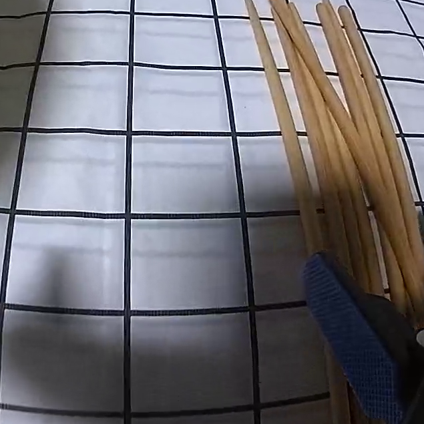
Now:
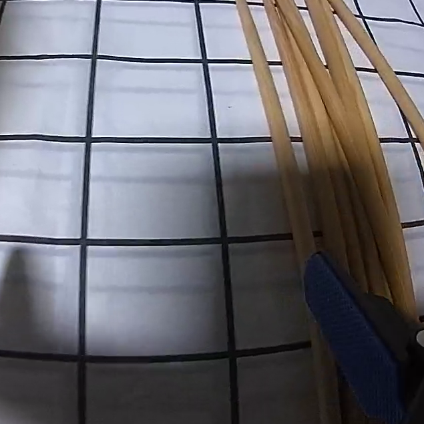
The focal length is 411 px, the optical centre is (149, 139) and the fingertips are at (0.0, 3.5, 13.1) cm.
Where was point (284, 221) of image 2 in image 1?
[292, 200]
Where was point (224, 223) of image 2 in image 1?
[243, 200]
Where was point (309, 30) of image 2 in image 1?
[315, 42]
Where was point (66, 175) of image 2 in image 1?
[111, 161]
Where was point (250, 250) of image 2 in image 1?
[264, 222]
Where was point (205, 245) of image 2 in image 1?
[228, 218]
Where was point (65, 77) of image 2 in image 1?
[106, 80]
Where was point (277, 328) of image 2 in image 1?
[289, 287]
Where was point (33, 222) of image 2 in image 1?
[84, 200]
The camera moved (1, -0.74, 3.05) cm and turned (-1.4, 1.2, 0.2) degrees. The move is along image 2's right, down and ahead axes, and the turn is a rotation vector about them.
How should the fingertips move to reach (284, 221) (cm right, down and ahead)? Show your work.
Same point in image 1: (292, 200)
Lens distortion: small
Corrected for the turn = (292, 200) rotated by (1.4, -1.2, -0.2) degrees = (282, 189)
Parallax in y = 189 − 221 = -32 px
Pixels from centre = 189 − 139 = 50 px
Depth = (focal length × move down − pixels from centre × move ahead) ÷ parallax = (411 × (-0.74) − 50 × 3.05) ÷ (-32) = (-304.14 − 152.5) ÷ (-32) = -456.64 ÷ (-32) = 14.3 cm
Right of the camera ≈ 4.9 cm
Down from the camera ≈ 3.0 cm
Offset = (right, down, depth) − fingertips = (4.9, 3.0, 14.3) − (0.0, 3.5, 13.1) = (4.9, -0.5, 1.2) cm
Is that point where the fingertips would close? maybe
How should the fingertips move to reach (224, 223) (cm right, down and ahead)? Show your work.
Same point in image 1: (243, 200)
Lens distortion: small
Corrected for the turn = (243, 200) rotated by (1.4, -1.2, -0.2) degrees = (234, 189)
Parallax in y = 189 − 223 = -34 px
Pixels from centre = 189 − 139 = 50 px
Depth = (focal length × move down − pixels from centre × move ahead) ÷ parallax = (411 × (-0.74) − 50 × 3.05) ÷ (-34) = (-304.14 − 152.5) ÷ (-34) = -456.64 ÷ (-34) = 13.4 cm
Right of the camera = (x − centre x) × depth ÷ focal length = (224 − 149) × 13.4 ÷ 411 = 2.4 cm
Down from the camera = (y − centre y) × depth ÷ focal length = (223 − 139) × 13.4 ÷ 411 = 2.7 cm
Offset = (right, down, depth) − fingertips = (2.4, 2.7, 13.4) − (0.0, 3.5, 13.1) = (2.4, -0.8, 0.3) cm
Is that point where the fingertips would close? maybe
